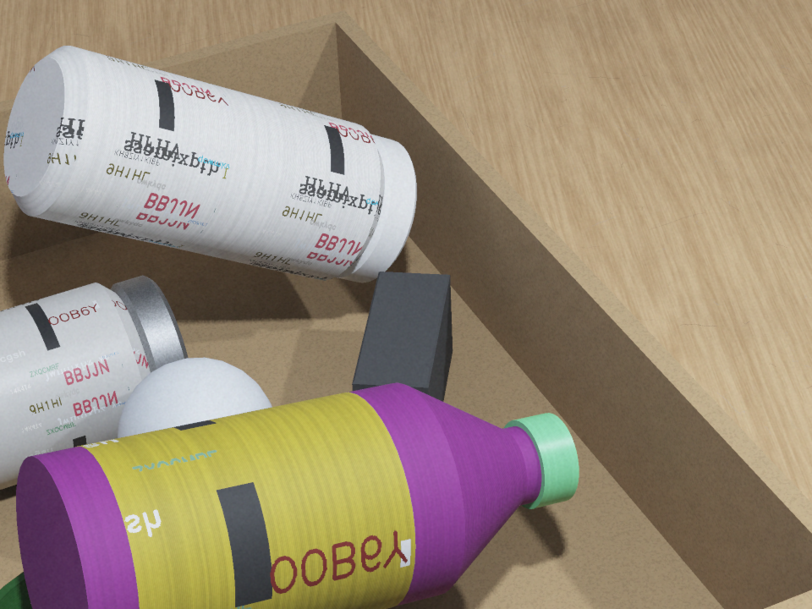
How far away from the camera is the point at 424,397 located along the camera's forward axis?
665 millimetres

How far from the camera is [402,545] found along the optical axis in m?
0.640

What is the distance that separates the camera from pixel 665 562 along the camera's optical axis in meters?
0.743

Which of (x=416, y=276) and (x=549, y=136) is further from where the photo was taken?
(x=549, y=136)

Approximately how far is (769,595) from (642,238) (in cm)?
25.0

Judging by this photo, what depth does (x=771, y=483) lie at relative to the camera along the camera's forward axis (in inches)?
26.29

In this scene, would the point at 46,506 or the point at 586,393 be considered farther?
the point at 586,393

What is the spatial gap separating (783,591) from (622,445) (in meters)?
0.104

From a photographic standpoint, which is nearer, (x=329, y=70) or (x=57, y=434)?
(x=57, y=434)

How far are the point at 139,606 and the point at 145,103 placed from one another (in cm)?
21.8

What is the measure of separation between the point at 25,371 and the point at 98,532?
6.51 inches

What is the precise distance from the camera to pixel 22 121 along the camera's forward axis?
2.528ft

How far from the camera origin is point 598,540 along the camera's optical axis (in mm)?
753

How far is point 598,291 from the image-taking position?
2.467 ft

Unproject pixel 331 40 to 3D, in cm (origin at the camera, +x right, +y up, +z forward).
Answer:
(-3.3, 11.6, 91.9)

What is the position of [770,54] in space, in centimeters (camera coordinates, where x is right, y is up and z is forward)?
(17.7, 12.2, 102.3)

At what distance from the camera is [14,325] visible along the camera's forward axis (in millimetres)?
765
